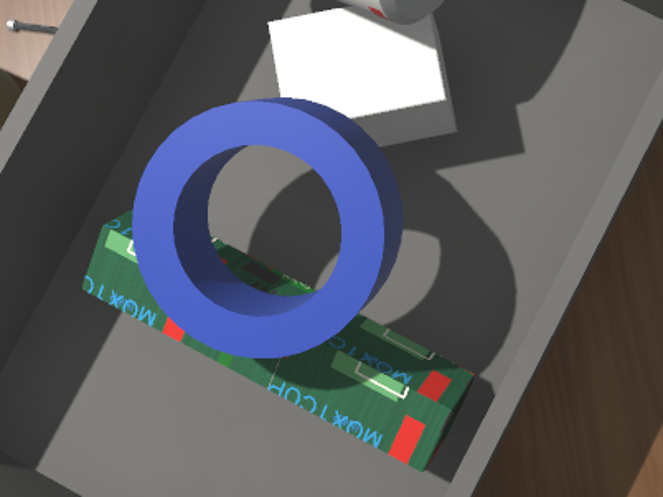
- pixel (268, 461) distance to camera: 0.681 m
- depth reading for pixel (279, 255): 0.692 m
- pixel (281, 157) → pixel (268, 461) length: 0.159 m
